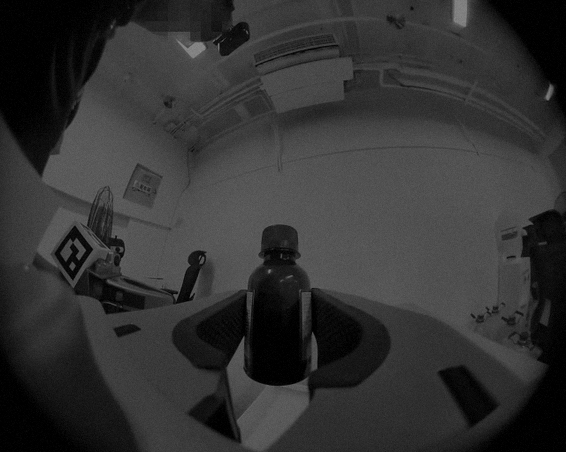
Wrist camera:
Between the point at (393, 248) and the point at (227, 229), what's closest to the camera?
point at (393, 248)
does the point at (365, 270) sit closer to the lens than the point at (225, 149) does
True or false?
true
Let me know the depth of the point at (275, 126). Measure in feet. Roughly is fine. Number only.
5
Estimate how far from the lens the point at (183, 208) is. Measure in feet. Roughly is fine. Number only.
6
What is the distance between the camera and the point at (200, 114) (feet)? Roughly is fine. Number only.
5
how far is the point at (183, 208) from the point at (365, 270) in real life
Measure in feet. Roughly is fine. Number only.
8
